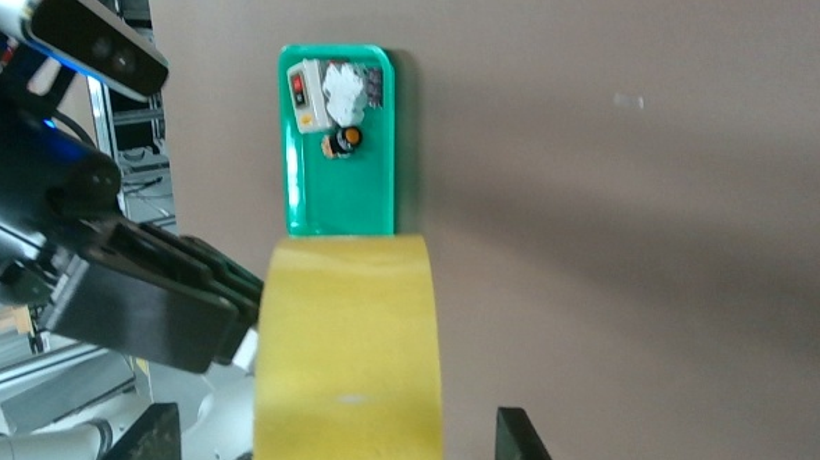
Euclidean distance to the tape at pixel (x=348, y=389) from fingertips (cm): 3
